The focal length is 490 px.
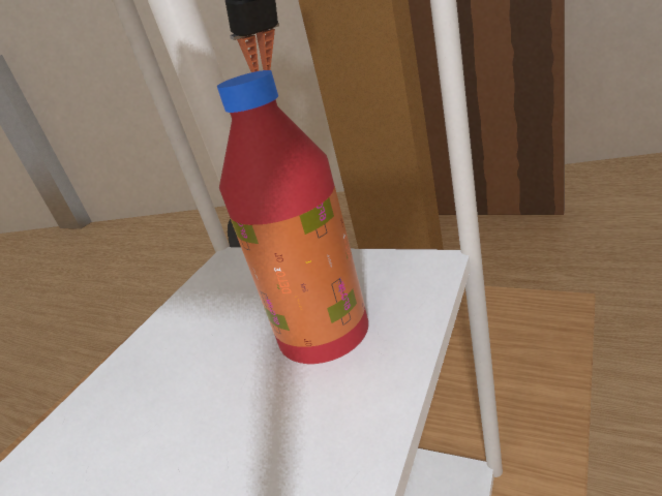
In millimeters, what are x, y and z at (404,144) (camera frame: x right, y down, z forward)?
(239, -336, 1586)

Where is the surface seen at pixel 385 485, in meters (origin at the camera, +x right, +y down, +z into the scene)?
(0.026, 0.113, 0.233)

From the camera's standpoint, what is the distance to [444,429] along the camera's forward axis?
22.83 inches

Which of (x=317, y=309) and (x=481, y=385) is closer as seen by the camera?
(x=317, y=309)

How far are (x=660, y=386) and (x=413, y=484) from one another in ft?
3.494

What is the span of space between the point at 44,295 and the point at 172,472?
2698 millimetres

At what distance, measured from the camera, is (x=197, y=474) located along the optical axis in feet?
0.865

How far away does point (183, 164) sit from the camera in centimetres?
44.5

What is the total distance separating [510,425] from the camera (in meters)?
0.564

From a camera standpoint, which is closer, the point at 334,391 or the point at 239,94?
the point at 239,94

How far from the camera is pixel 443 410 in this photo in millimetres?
603

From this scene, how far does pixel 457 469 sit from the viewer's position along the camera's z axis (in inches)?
20.43

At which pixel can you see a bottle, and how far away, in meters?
(290, 225), 0.267 meters

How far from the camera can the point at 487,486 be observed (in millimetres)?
496

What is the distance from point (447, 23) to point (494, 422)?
363mm

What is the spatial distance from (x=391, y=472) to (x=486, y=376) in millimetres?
234

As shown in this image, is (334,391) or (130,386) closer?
(334,391)

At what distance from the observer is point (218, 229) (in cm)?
48.1
